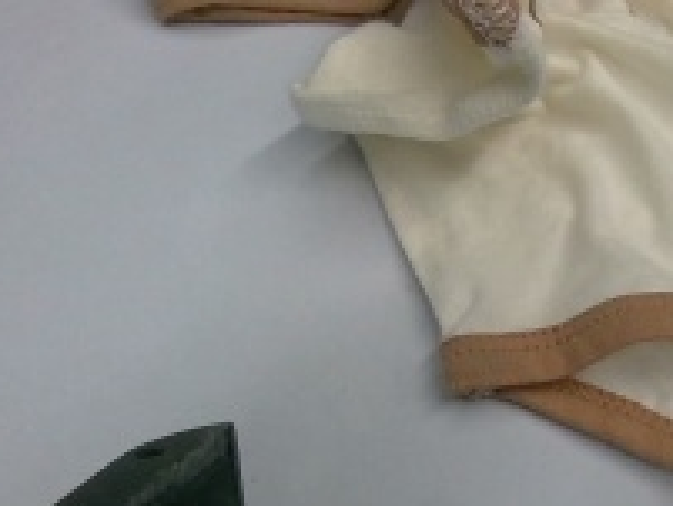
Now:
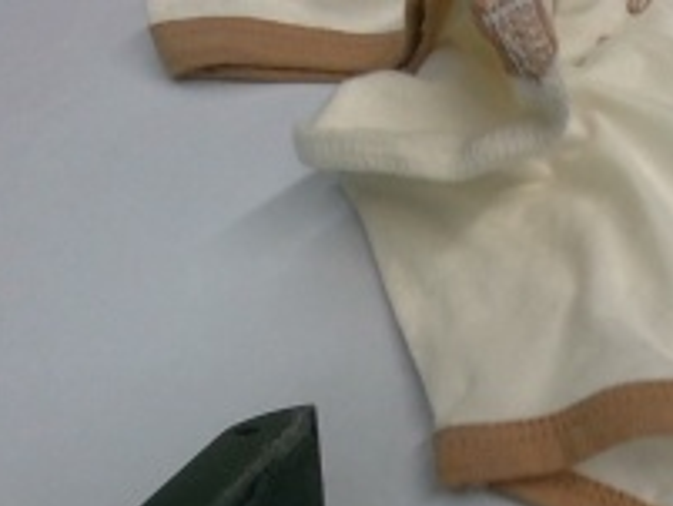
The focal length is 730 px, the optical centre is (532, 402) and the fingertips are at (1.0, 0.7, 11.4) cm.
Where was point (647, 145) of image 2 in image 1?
[637, 81]
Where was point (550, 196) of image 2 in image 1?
[544, 129]
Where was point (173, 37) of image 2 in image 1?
out of view
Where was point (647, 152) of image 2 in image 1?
[637, 87]
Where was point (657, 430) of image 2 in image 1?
[657, 337]
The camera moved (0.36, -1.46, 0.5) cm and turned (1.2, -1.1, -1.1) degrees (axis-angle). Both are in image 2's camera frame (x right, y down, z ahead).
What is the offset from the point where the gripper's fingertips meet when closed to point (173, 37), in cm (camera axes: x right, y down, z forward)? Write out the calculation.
Same point in image 1: out of view, so can't triangulate
Estimated depth ≈ 18.3 cm
Right of the camera = (x - centre x) · depth / focal length = (173 - 532) · 18.3 / 730 = -9.0 cm
Down from the camera = (y - centre y) · depth / focal length = (37 - 402) · 18.3 / 730 = -9.2 cm
From the fingertips = (right, down, depth) - fingertips = (-9.0, -9.2, 18.3) - (1.0, 0.7, 11.4) = (-10.0, -9.9, 6.9) cm
Between the fingers? no
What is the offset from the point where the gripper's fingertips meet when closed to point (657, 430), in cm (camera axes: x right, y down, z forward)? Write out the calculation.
Same point in image 1: (657, 337)
Lens distortion: small
Without the rotation = (657, 337) rotated by (-1.2, 1.1, 1.1) degrees = (672, 355)
Disparity in y = 355 - 430 = -75 px
Pixels from centre = 355 - 402 = -47 px
Depth = (focal length · move down - pixels from centre · move ahead) / disparity = (730 · (-1.46) - (-47) · 0.5) / (-75) = (-1065.8 - (-23.5)) / (-75) = -1042.3 / (-75) = 13.9 cm
Right of the camera = (x - centre x) · depth / focal length = (657 - 532) · 13.9 / 730 = 2.4 cm
Down from the camera = (y - centre y) · depth / focal length = (430 - 402) · 13.9 / 730 = 0.5 cm
From the fingertips = (right, down, depth) - fingertips = (2.4, 0.5, 13.9) - (1.0, 0.7, 11.4) = (1.4, -0.2, 2.5) cm
Between the fingers? no
